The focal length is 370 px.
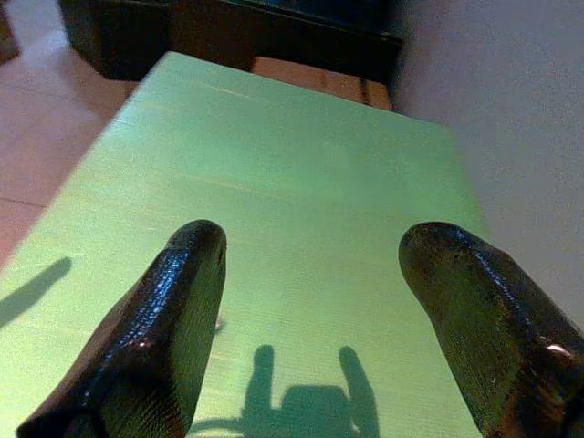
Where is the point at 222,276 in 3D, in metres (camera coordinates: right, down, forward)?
(-0.019, 0.016, 0.099)

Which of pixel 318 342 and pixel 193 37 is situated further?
pixel 193 37

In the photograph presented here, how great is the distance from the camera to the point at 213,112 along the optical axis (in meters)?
0.445

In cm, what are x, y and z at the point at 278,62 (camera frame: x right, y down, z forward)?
(-3.3, -34.5, 82.9)

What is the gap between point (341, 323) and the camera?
0.286m

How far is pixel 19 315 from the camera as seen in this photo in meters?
0.243

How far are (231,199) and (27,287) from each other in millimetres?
172

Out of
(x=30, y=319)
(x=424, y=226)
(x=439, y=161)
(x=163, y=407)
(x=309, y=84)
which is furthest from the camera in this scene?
(x=309, y=84)

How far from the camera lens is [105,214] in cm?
31.1

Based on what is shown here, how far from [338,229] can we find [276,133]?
0.156 m

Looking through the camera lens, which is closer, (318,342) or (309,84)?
(318,342)

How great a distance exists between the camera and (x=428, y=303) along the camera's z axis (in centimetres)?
9.2

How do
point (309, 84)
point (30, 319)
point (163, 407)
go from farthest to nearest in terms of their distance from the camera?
point (309, 84), point (30, 319), point (163, 407)

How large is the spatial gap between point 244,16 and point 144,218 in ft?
2.104

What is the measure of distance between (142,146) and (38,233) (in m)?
0.132

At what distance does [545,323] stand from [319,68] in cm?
86.0

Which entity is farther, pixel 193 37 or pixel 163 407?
pixel 193 37

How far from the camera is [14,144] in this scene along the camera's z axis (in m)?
1.000

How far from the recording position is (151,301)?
64 mm

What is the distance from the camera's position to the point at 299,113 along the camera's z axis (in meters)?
0.484

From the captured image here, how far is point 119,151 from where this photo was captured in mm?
367

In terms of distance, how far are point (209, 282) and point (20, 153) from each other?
3.821ft

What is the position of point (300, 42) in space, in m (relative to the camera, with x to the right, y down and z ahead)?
(0.016, -0.386, 0.817)
